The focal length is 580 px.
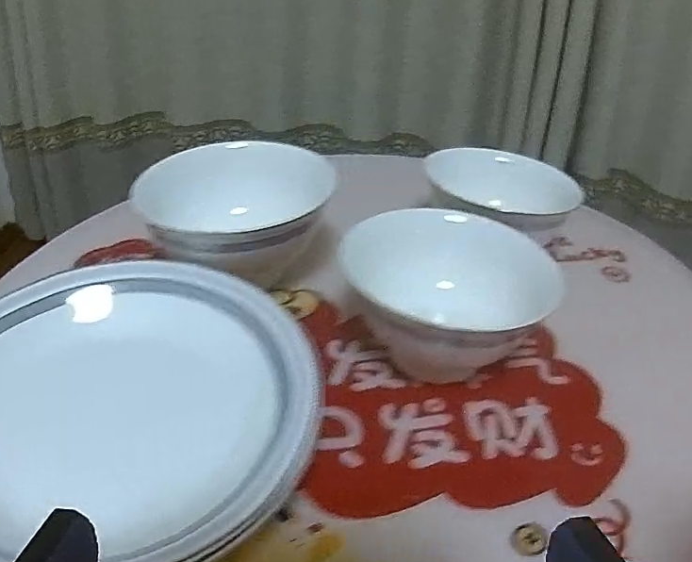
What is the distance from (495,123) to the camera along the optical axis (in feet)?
4.255

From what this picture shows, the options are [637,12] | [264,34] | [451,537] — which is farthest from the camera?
[264,34]

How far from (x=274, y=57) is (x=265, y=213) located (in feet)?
3.255

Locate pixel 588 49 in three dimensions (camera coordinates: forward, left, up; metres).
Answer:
(1.102, -0.505, 0.490)

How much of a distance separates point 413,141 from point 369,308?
110.6 centimetres

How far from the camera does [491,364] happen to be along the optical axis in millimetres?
381

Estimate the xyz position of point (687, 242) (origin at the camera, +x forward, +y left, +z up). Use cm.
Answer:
(131.7, -85.6, 11.6)

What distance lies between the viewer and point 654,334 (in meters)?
0.420

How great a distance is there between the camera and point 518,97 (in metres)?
1.196

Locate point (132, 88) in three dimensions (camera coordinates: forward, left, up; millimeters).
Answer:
(1455, 556, 524)

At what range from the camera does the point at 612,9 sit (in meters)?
1.043

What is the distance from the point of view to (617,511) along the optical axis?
286 mm

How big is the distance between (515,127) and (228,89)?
692 mm

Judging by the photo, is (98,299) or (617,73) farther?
(617,73)

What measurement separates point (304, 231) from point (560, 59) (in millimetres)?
968

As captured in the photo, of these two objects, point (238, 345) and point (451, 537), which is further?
point (238, 345)

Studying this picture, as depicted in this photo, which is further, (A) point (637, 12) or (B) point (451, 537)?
(A) point (637, 12)

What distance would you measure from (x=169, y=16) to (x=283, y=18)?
29.4 centimetres

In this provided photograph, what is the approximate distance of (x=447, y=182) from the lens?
0.515 meters

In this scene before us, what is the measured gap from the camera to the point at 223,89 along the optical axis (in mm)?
1414

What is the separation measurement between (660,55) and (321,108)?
79.4cm

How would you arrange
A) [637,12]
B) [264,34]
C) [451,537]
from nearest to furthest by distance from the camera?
[451,537]
[637,12]
[264,34]

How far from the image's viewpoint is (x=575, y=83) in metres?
1.133
